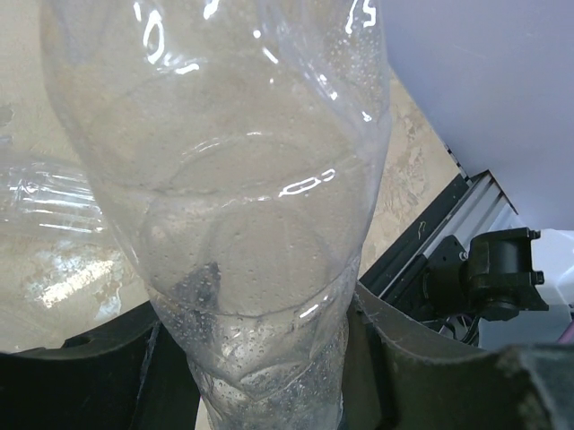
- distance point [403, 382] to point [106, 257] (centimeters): 30.4
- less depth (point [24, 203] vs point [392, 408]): point [392, 408]
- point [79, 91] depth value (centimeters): 31.6
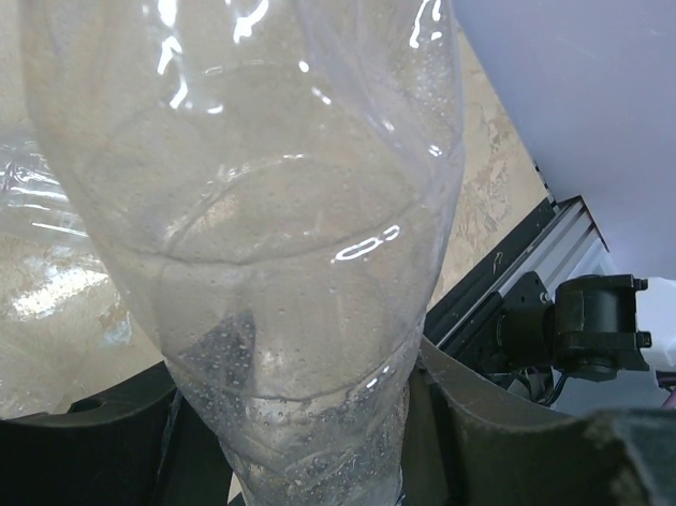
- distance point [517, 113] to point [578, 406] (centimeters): 41.7
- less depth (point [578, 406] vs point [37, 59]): point [37, 59]
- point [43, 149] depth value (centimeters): 28.5
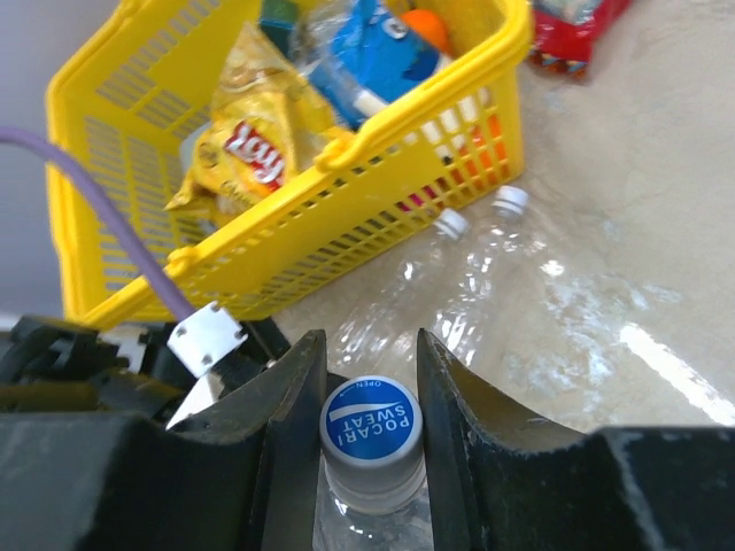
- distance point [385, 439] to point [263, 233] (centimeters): 29.3
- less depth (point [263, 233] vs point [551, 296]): point [263, 233]
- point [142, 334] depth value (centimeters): 46.9
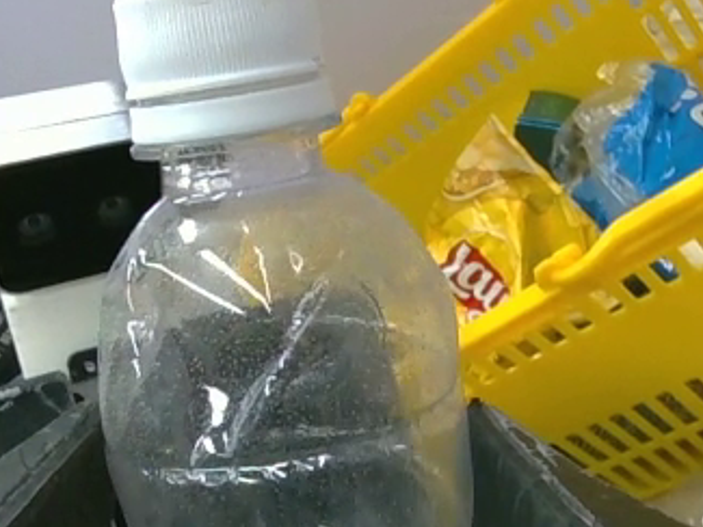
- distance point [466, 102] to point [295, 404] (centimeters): 59.0
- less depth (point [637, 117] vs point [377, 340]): point [377, 340]
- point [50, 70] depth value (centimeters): 71.0
